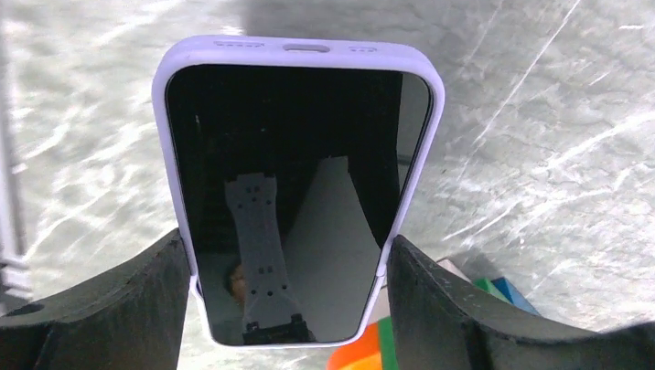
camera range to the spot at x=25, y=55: 15.4 cm
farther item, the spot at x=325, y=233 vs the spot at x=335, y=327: the spot at x=335, y=327
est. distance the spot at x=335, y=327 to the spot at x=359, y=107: 11.0 cm
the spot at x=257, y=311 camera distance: 16.3 cm
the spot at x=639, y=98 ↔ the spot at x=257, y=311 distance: 17.1 cm
